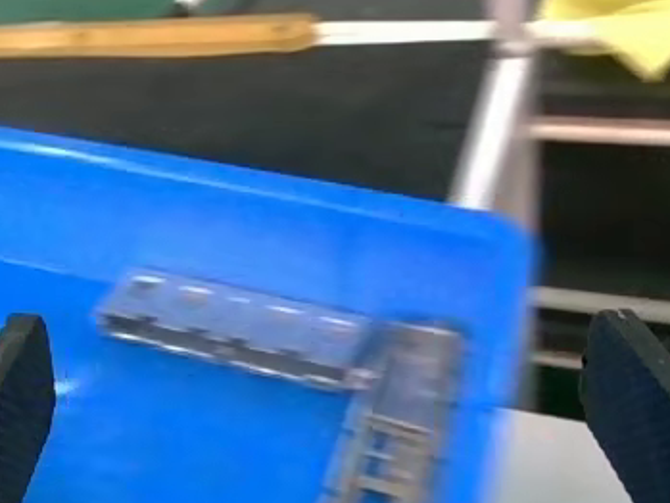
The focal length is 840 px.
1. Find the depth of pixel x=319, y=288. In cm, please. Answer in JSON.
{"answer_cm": 36.6}
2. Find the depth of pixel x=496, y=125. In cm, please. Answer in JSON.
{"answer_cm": 51.8}
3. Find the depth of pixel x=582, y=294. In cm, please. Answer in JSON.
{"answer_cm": 121.6}
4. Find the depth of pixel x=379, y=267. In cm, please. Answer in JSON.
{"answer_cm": 34.9}
